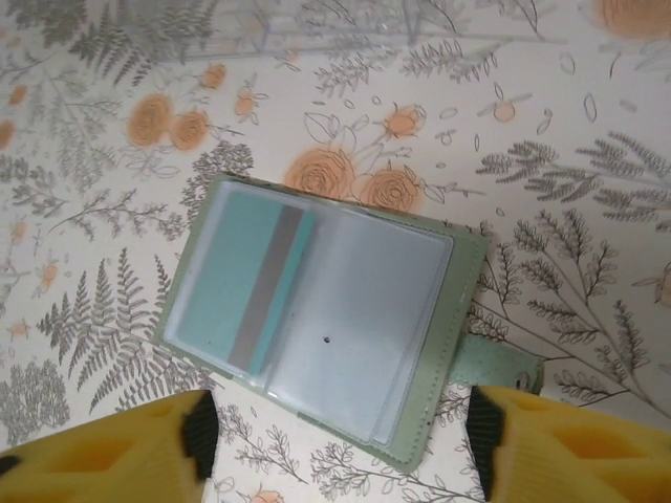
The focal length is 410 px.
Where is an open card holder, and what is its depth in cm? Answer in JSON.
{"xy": [325, 325], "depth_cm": 19.2}
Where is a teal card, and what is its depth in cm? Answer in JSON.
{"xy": [246, 283], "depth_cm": 21.2}
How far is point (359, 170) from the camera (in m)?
0.21
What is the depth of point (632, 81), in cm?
17.2
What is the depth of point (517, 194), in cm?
18.0
